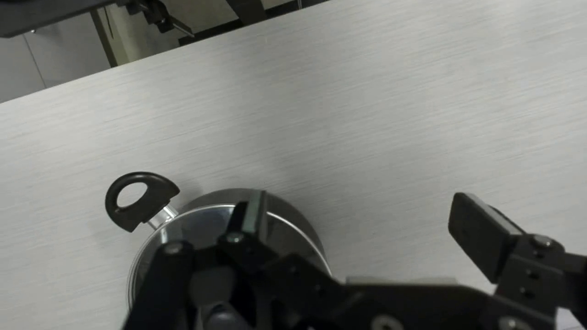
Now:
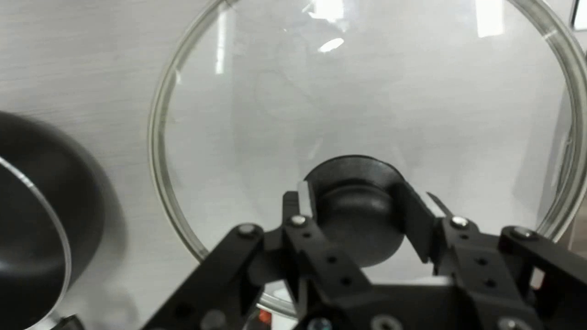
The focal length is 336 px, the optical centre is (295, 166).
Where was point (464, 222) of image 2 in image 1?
on the gripper
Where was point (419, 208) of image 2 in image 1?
on the gripper
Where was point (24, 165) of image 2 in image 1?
[299, 226]
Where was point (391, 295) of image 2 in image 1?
on the gripper
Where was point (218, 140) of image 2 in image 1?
[410, 188]
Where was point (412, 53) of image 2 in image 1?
[572, 90]
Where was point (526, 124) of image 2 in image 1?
out of view
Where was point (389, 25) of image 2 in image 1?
[549, 71]
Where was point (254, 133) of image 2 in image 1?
[441, 177]
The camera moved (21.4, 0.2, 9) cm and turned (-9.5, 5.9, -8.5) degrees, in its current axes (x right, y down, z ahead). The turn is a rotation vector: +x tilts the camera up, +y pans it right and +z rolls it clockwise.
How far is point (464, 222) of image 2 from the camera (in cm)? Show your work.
Match in image 1: it moves with the camera, so can't triangulate
Depth ≈ 12.6 cm
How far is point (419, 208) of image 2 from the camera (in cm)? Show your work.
Match in image 1: it moves with the camera, so can't triangulate
Depth ≈ 14.6 cm
